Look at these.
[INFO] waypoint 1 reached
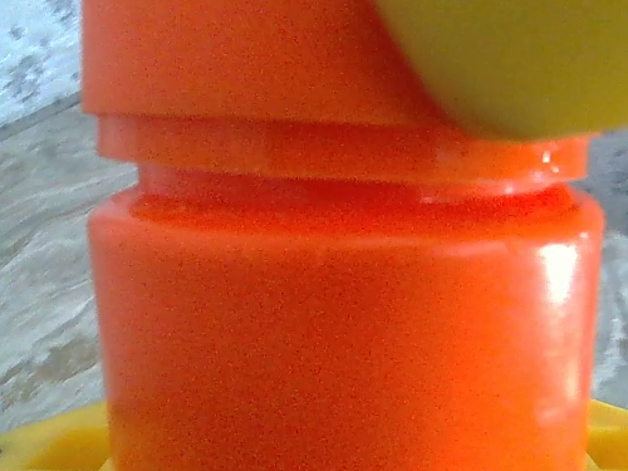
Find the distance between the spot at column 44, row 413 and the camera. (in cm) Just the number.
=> 31.3
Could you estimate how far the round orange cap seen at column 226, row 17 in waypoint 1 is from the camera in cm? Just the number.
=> 4.1
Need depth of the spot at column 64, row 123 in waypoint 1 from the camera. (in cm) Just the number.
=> 50.3
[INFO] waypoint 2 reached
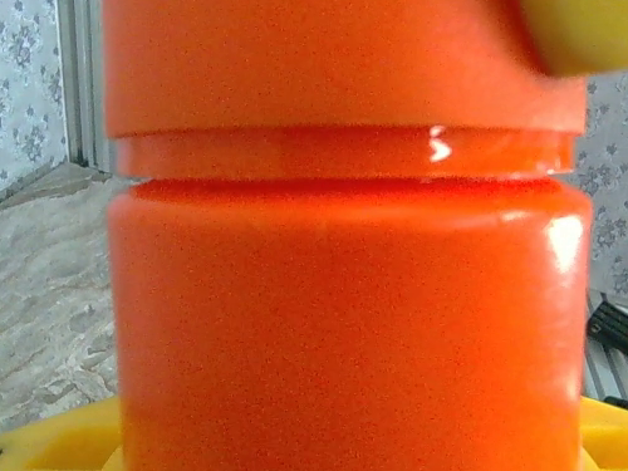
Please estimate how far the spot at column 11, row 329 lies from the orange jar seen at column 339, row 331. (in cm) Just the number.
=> 51.5
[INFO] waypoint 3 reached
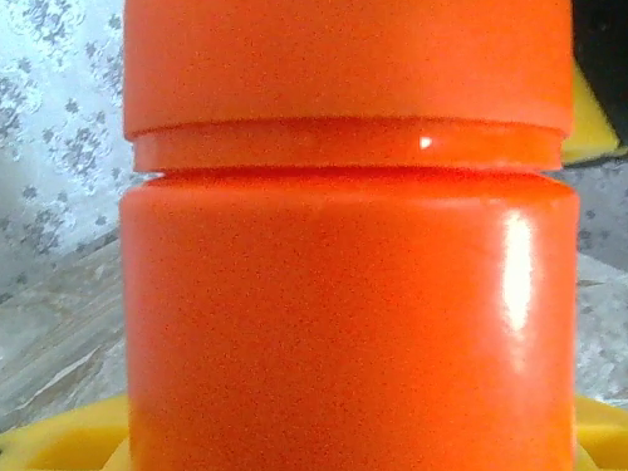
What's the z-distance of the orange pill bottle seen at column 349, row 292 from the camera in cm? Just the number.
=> 4.5
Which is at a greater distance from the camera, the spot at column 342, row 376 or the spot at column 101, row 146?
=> spot at column 101, row 146
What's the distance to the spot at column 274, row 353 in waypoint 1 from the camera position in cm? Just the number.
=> 4.6
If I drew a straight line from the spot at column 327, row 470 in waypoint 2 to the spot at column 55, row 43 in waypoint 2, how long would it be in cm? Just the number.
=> 74.4
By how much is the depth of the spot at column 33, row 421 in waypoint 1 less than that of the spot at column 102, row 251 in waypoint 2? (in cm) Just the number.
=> 26.8
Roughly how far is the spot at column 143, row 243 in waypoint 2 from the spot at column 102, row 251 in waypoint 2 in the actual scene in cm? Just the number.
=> 57.3
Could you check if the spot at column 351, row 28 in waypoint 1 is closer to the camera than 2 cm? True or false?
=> false
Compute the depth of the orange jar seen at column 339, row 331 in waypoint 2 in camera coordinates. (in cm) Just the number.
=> 4.5
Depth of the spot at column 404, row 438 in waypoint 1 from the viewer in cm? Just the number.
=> 4.6
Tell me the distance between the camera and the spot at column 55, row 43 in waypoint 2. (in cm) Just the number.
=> 65.1
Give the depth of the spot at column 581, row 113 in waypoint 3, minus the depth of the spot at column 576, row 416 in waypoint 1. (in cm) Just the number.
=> 5.0
